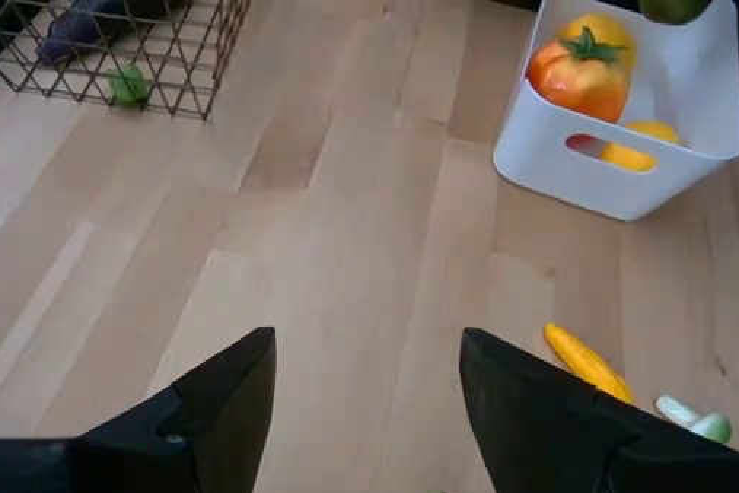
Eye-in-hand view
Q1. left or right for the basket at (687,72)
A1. The basket at (687,72)? right.

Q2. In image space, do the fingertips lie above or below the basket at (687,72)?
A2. In the picture, the fingertips are below the basket at (687,72).

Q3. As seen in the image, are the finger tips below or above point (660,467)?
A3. The finger tips appear above point (660,467) in the image.

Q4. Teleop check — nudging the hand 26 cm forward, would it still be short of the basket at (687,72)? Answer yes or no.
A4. yes

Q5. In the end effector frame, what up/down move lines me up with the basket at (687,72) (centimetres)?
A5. Just 7.6 cm up.

